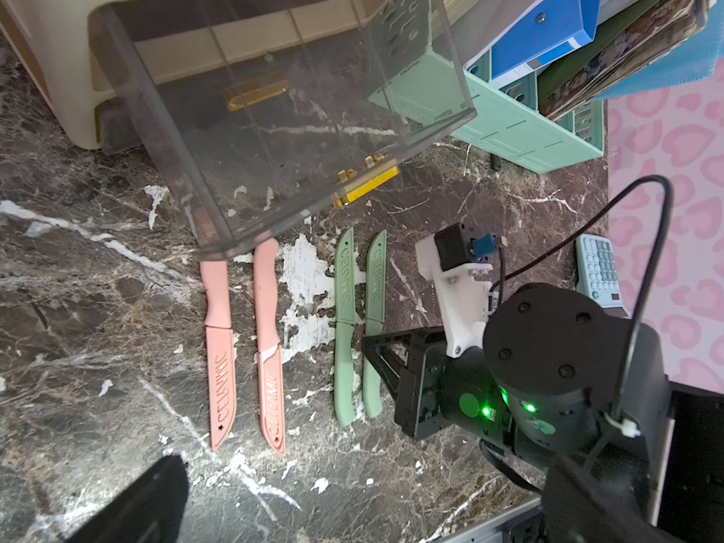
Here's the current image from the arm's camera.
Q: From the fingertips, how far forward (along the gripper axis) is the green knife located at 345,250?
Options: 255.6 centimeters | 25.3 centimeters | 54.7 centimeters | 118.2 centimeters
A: 25.3 centimeters
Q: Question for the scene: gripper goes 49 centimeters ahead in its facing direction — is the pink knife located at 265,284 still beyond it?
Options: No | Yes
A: No
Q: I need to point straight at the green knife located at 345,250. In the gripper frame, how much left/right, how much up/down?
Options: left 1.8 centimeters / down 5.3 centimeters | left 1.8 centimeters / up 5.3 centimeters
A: left 1.8 centimeters / down 5.3 centimeters
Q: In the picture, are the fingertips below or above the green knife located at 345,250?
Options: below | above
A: below
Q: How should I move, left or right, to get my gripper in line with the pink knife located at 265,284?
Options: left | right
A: left
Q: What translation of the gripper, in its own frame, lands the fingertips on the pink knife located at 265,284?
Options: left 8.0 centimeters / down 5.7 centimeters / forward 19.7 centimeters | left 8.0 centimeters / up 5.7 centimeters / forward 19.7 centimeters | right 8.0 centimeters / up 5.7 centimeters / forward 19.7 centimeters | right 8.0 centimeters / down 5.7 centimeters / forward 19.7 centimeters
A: left 8.0 centimeters / down 5.7 centimeters / forward 19.7 centimeters
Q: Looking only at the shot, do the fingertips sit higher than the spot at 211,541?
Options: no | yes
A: yes
